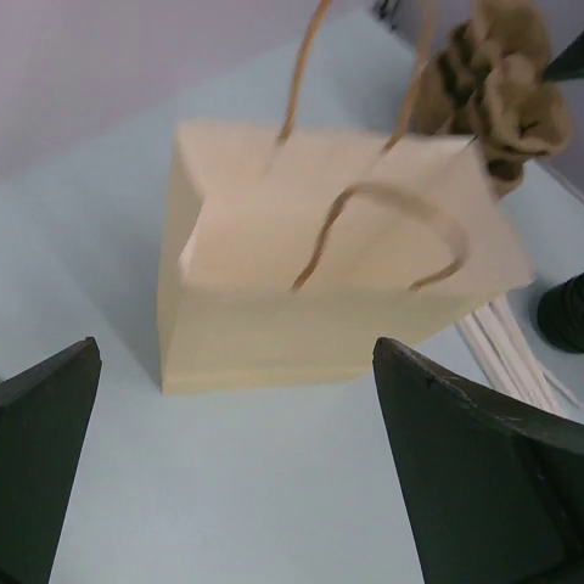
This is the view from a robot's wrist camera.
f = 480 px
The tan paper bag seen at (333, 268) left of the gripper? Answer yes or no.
no
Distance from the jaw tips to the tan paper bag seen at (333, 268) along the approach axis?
I'd say 25.8 centimetres.
